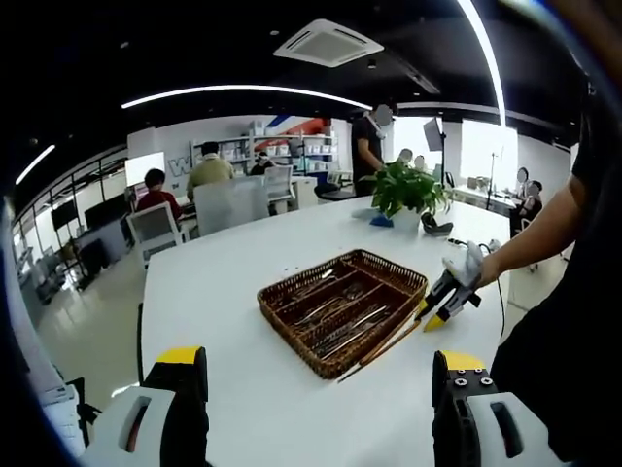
What's the camera's distance to the point at (420, 127)? (Unit: centimetres)
=> 410.5
What's the camera's distance to the point at (456, 145)? (Unit: centimetres)
=> 372.0
What's the camera's distance to the point at (384, 237)? (Unit: centimetres)
=> 84.9
What's the camera's distance to the point at (164, 261)? (Unit: centimetres)
=> 69.1
What's the camera's distance to the point at (404, 139)? (Unit: centimetres)
=> 454.0
What's the camera's distance to the point at (362, 403)? (Unit: centimetres)
=> 25.6
